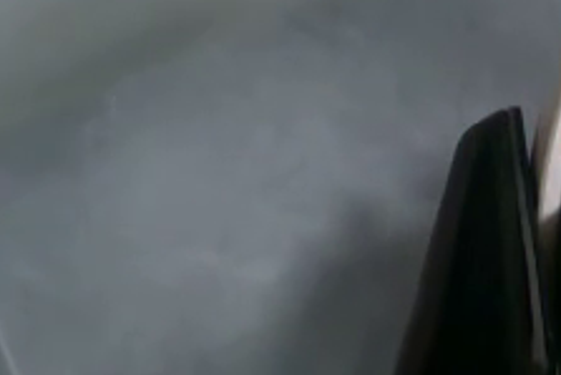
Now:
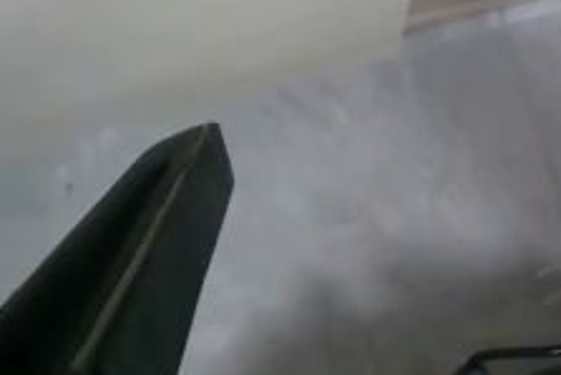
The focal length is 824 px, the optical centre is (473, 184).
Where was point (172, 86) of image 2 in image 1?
[181, 27]
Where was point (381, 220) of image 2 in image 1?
[410, 135]
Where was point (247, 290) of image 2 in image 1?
[289, 221]
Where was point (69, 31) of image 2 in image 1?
out of view
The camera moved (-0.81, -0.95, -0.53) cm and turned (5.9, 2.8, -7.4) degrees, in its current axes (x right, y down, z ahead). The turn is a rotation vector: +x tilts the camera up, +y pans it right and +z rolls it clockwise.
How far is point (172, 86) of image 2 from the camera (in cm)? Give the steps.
Match in image 1: (181, 27)
Lens distortion: small
Corrected for the turn = (181, 27) rotated by (-5.9, -2.8, 7.4) degrees = (158, 73)
Parallax in x = 158 - 172 = -14 px
Pixels from centre = 158 - 473 = -315 px
Depth = (focal length · move right - pixels from centre · move ahead) / parallax = (824 · (-0.81) - (-315) · (-0.53)) / (-14) = (-667.44 - 166.95) / (-14) = -834.39 / (-14) = 59.6 cm
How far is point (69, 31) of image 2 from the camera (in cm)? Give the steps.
Match in image 1: out of view, so can't triangulate
Depth ≈ 45.1 cm
